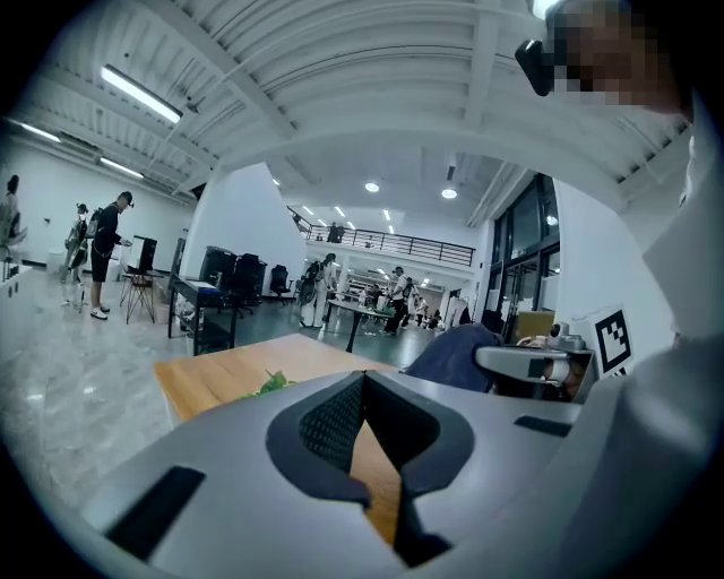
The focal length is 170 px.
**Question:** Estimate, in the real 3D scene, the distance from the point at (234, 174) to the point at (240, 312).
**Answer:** 2.71 metres

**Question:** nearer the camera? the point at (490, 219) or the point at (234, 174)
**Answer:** The point at (234, 174)

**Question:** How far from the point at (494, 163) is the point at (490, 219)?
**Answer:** 2.18 metres

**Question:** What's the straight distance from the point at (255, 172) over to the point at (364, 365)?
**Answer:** 4.45 metres

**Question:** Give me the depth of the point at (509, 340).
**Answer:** 3.15 metres

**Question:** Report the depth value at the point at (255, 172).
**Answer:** 3.07 metres

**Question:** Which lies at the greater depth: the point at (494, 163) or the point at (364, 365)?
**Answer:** The point at (494, 163)

